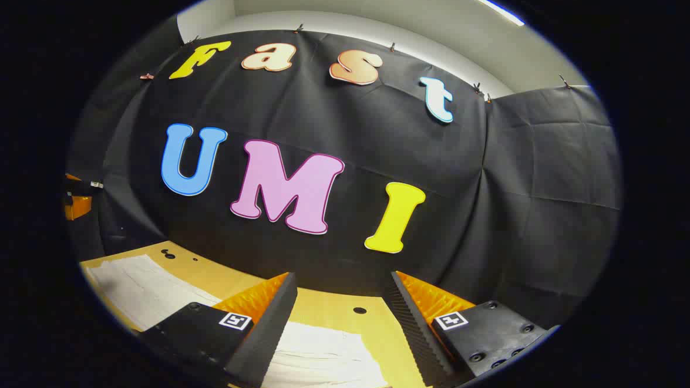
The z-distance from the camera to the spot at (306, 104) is 65.2 cm.
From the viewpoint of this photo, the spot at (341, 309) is 66.4 cm away.
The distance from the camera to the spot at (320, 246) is 73.4 cm.
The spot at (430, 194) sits 80.1 cm from the camera.
